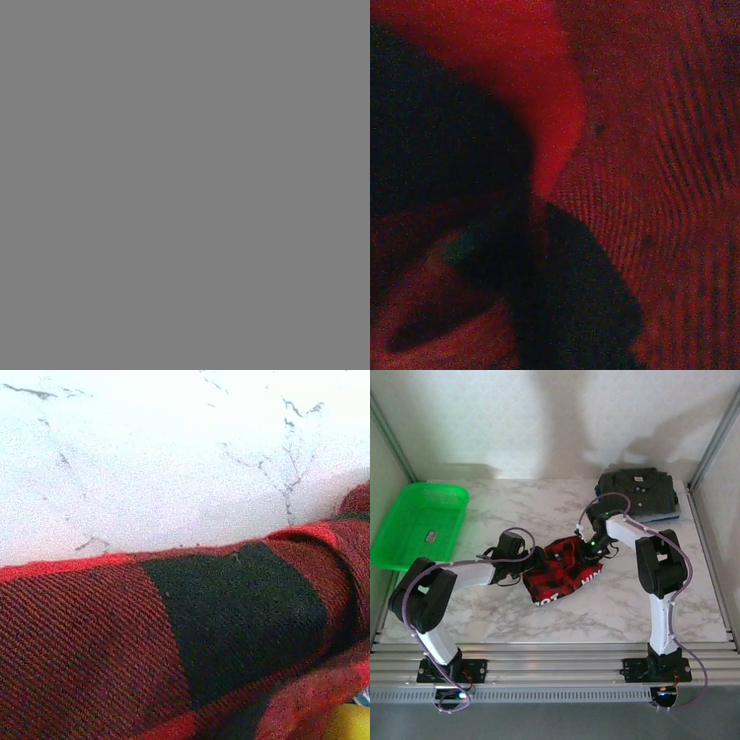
### Within 40 mm, is the end effector aimed at the plaid cloth located at (131, 635)? Write 1 for yes and 0 for no.
1

### In this picture, how far from the camera is the plaid cloth located at (131, 635)?
83 mm

